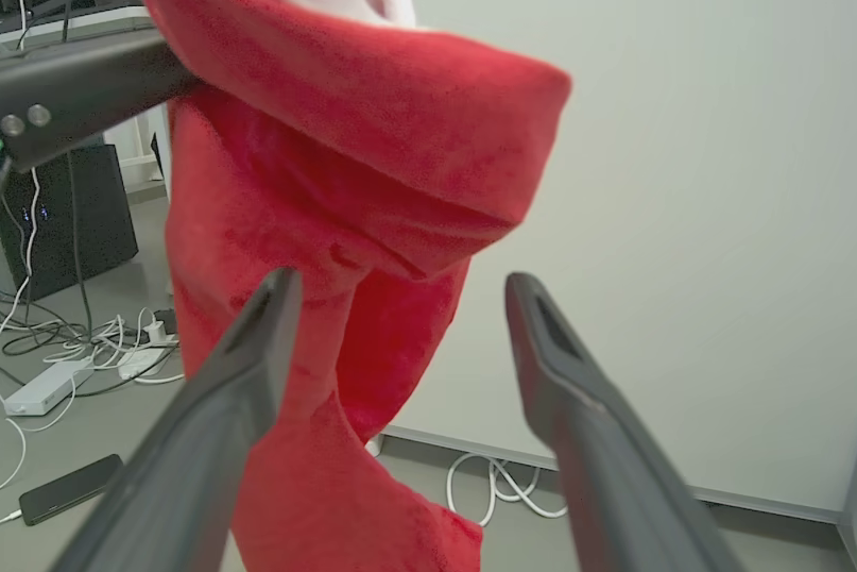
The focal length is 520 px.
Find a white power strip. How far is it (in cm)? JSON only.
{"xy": [45, 388], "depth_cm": 114.9}
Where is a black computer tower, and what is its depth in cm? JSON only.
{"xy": [104, 219], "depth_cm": 206.0}
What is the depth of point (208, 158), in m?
0.13
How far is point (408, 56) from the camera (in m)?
0.08
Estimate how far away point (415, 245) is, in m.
0.11
